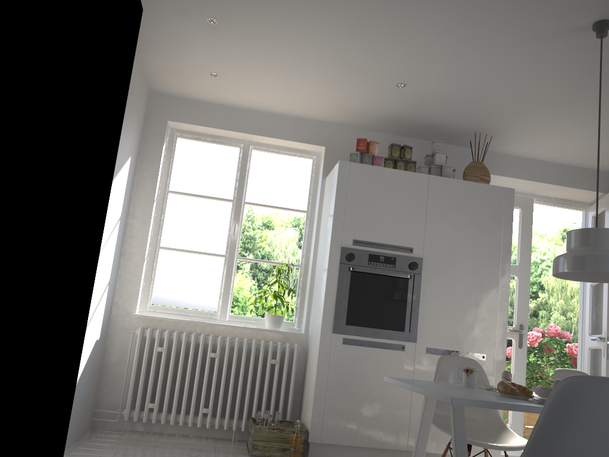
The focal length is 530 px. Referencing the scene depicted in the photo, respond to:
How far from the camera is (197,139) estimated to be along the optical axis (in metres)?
4.38

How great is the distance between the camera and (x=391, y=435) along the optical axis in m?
3.61

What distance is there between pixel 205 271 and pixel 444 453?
2306 mm

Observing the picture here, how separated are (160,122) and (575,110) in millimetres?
3078

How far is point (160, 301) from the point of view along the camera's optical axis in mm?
4170

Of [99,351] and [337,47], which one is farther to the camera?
[99,351]

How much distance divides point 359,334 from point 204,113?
215cm

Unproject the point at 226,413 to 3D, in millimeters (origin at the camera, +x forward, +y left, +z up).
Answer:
(3806, 561, -1189)

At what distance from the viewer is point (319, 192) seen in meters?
4.36

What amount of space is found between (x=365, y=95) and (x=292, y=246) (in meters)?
9.73

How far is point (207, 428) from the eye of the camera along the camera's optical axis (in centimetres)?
377

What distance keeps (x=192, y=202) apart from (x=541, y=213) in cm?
1179

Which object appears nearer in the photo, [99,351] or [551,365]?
[99,351]

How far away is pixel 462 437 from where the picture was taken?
2.12 meters

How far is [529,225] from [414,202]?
1.66m

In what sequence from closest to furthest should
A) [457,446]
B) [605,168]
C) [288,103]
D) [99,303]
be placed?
1. [457,446]
2. [99,303]
3. [288,103]
4. [605,168]

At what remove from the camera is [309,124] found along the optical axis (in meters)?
4.37

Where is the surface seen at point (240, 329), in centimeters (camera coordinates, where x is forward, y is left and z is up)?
(405, 49, -62)

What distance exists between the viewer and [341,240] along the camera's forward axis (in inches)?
147

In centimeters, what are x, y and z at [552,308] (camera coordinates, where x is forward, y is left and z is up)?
(1323, -622, -149)

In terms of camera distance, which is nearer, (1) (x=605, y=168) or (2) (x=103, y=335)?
(2) (x=103, y=335)

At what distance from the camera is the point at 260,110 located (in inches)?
170

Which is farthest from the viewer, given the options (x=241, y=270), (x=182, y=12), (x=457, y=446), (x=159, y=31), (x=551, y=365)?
(x=241, y=270)
